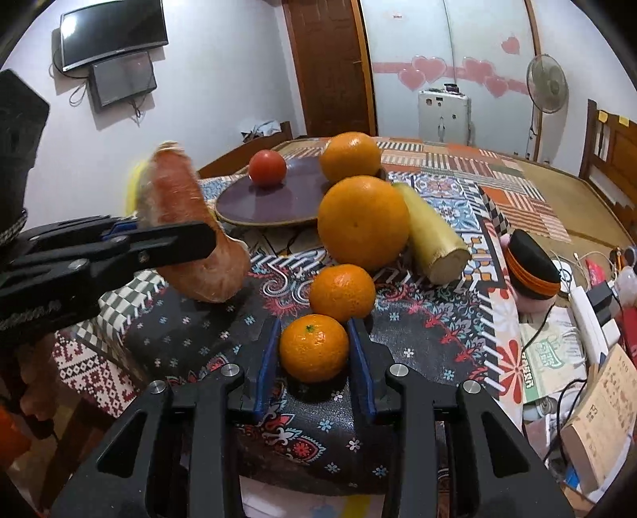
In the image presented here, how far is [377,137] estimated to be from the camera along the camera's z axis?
3.866ft

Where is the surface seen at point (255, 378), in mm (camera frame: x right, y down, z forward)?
(-19, 38, 75)

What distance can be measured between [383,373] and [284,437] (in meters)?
0.061

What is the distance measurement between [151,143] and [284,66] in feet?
6.445

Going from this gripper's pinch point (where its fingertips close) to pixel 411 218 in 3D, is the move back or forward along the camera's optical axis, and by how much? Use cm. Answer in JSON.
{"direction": "forward", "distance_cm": 3.5}

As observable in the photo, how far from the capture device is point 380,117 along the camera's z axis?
1786 mm

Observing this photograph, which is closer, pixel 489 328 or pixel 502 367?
pixel 502 367

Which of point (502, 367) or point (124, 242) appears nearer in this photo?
point (124, 242)

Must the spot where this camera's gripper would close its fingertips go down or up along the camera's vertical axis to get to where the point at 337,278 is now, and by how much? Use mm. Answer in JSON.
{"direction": "up", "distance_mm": 29}

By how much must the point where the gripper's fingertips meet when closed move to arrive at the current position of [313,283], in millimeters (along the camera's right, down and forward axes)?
(0, -26, 4)

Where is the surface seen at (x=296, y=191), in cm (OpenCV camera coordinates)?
(-1.8, -8.6, 28.2)

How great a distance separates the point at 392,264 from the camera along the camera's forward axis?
0.176m

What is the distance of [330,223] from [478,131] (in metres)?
2.151

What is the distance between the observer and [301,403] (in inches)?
4.22

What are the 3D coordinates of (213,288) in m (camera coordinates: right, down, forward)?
(-0.054, 0.013, 0.130)

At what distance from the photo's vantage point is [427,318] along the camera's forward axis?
0.135 m

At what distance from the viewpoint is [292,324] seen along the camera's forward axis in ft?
0.372

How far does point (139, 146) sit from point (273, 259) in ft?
4.703

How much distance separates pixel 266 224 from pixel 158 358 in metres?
0.132

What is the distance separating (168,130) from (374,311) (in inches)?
64.88

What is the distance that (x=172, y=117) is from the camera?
118.5 cm

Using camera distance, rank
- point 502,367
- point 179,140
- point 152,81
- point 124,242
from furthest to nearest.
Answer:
1. point 179,140
2. point 152,81
3. point 502,367
4. point 124,242

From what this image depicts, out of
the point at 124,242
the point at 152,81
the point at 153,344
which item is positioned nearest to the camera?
the point at 124,242

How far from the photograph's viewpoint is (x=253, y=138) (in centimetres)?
181.3

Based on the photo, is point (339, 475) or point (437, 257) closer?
point (339, 475)

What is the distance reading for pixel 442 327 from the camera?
0.128m

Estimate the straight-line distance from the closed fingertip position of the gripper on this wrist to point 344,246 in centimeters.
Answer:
5.7
